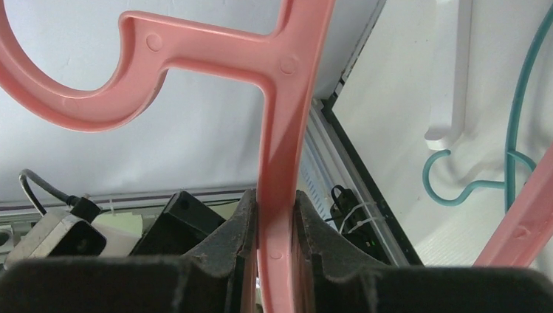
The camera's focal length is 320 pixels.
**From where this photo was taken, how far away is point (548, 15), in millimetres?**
257 mm

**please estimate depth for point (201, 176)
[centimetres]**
73.7 cm

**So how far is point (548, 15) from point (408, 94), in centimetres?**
16.2 cm

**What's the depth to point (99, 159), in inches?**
24.0 in

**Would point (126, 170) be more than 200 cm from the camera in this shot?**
no

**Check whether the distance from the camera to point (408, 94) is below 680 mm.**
yes

